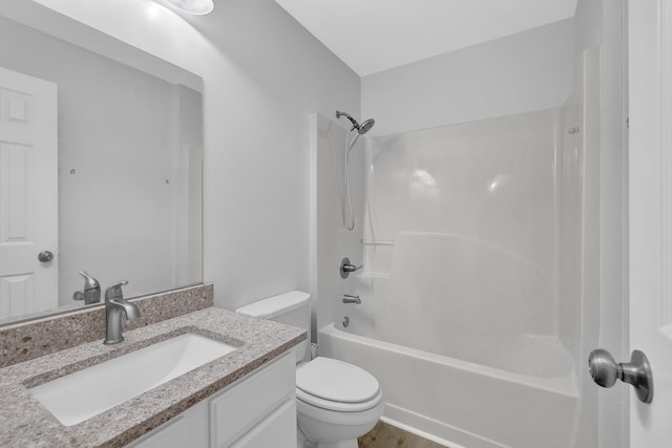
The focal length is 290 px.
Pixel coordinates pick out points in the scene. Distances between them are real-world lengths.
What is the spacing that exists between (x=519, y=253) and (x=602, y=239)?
959mm

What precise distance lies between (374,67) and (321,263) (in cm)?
168

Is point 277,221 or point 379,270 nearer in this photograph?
point 277,221

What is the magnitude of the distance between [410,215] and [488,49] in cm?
128

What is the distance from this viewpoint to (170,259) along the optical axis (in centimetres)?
120

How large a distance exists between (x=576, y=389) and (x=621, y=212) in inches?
34.7

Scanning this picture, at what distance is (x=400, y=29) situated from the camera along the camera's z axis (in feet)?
6.35

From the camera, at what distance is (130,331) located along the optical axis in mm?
1024

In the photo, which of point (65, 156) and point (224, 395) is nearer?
point (224, 395)

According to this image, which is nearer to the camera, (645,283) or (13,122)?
(645,283)

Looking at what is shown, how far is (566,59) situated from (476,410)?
2.15 m

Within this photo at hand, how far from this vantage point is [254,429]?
0.85m

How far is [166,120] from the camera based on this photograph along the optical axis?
1.19m

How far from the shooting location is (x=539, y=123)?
6.18 ft

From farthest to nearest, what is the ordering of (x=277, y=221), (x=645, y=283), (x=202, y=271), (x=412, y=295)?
(x=412, y=295), (x=277, y=221), (x=202, y=271), (x=645, y=283)

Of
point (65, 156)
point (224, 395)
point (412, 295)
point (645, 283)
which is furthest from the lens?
point (412, 295)

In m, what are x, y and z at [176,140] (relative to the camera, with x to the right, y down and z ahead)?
(-0.66, -0.35, 1.22)

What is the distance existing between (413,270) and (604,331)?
1.31m

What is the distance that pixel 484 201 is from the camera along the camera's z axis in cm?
205

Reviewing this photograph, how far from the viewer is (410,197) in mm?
2336

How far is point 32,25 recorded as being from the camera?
2.81 ft

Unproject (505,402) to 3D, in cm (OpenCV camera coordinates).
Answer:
(83, 87, 144)

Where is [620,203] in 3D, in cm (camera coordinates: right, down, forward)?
(95, -7, 98)
